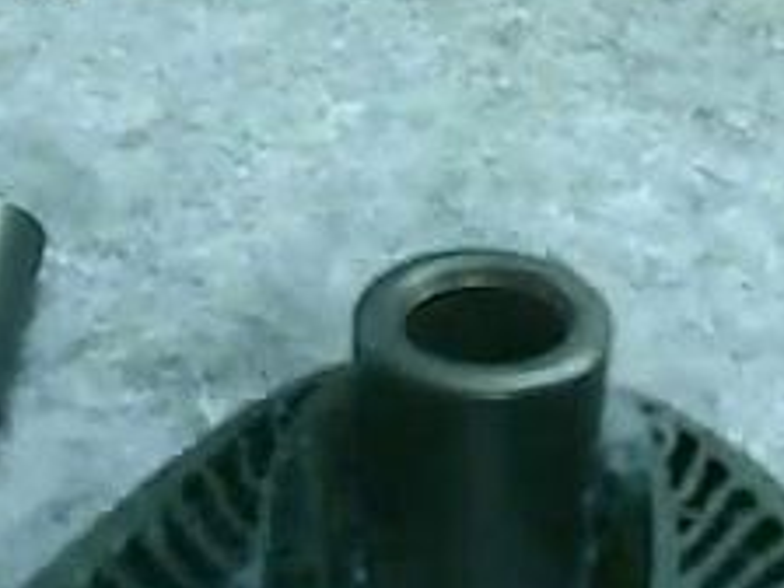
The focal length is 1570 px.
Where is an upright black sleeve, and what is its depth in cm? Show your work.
Location: (474, 491)
Opposite edges: (351, 493), (592, 514)
Apparent span = sqrt((592 - 351)**2 + (514 - 493)**2) = 242 px
Physical span ~ 1.8 cm
Distance from the camera = focal length * physical span / apparent span = 1570 * 1.8 / 242 = 11.7 cm
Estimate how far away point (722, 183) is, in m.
0.266
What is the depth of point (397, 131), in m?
0.279
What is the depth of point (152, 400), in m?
0.241
